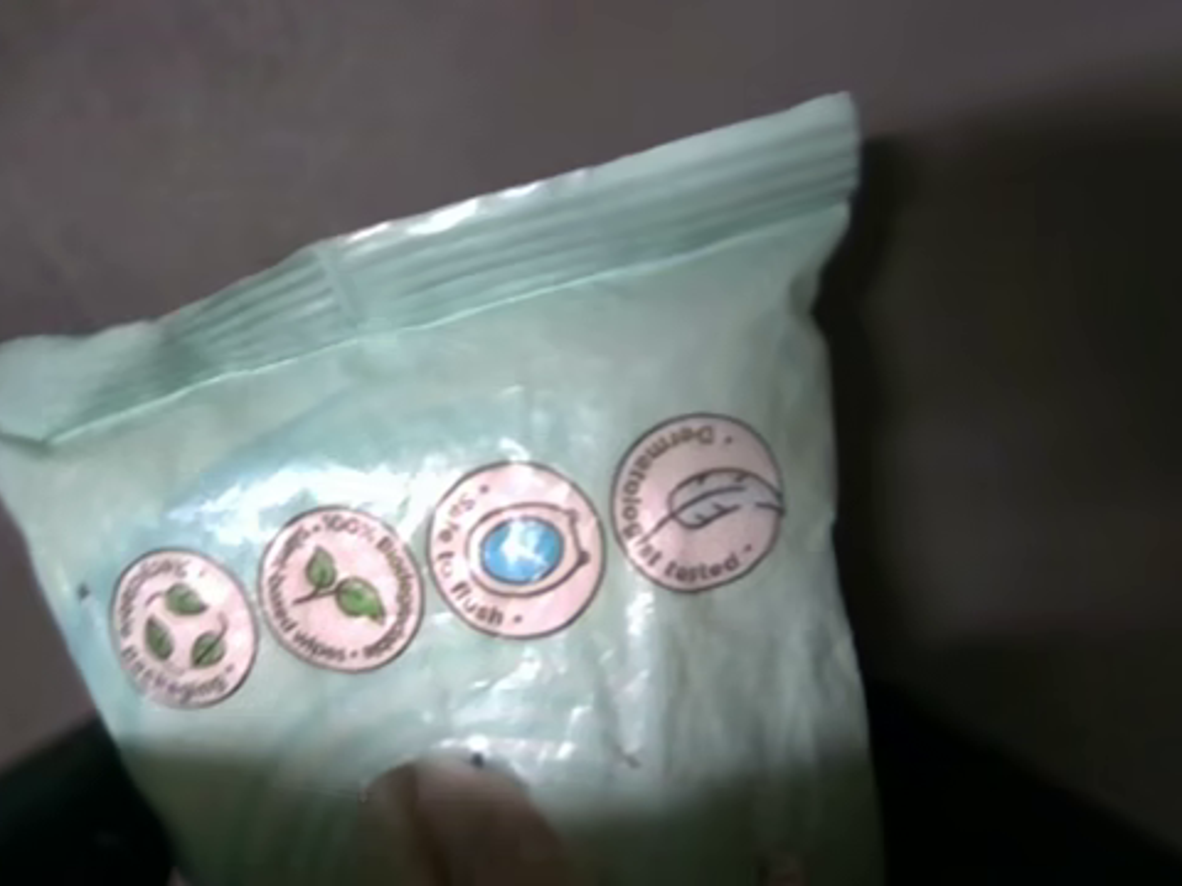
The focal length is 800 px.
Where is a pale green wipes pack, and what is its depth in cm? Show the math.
Pixel: (412, 490)
Opposite edges: (13, 516), (833, 491)
Apparent span = √((833 - 13)² + (516 - 491)²) = 820 px
Physical span ≈ 7.3 cm
Distance = focal length · physical span / apparent span = 800 · 7.3 / 820 = 7.1 cm
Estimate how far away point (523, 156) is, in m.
0.073
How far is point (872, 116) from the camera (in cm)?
7.4
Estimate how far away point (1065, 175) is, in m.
0.075
